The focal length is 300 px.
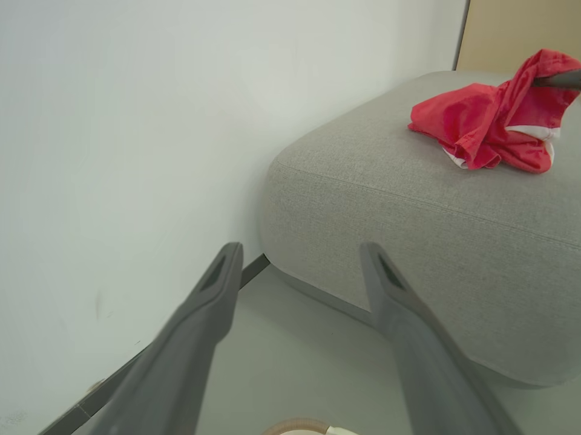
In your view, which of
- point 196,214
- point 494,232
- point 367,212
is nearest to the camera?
point 494,232

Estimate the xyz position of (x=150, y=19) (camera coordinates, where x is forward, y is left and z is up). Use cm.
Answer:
(37.5, 18.1, 25.5)

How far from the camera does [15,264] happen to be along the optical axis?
355 millimetres

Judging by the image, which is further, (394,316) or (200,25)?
(200,25)

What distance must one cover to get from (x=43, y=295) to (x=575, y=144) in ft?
2.653

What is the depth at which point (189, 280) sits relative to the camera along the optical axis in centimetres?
58.8

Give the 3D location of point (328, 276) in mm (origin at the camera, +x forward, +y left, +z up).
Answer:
(514, -67, -103)

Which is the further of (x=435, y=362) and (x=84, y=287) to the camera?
(x=84, y=287)

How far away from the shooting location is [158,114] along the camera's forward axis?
0.428m

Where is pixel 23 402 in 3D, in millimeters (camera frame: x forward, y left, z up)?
(411, 371, -257)

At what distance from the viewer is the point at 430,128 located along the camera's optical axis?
16.70 inches

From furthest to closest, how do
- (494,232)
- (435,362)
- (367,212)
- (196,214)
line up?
1. (196,214)
2. (367,212)
3. (494,232)
4. (435,362)

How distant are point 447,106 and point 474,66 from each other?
4.797 feet

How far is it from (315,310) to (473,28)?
1.623 meters

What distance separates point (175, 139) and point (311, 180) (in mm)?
221

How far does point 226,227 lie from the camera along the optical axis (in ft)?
2.038

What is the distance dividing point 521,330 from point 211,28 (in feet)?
1.967

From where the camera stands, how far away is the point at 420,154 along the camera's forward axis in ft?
1.425

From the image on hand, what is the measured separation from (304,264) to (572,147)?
470mm

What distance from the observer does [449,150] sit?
410 mm

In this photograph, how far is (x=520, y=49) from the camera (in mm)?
1304

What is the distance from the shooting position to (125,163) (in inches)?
16.46
